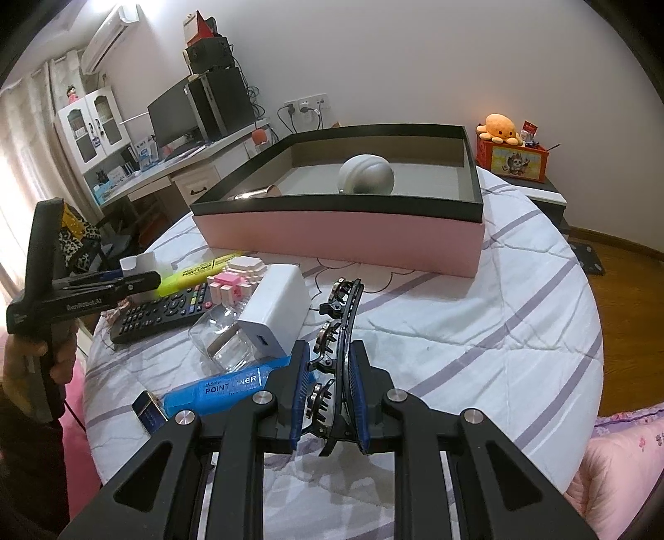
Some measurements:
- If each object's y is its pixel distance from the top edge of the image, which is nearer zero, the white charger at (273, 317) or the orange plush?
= the orange plush
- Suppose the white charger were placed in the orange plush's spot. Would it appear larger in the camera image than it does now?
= no
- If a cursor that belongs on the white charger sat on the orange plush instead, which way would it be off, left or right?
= right
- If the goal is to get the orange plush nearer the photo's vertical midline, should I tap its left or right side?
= right
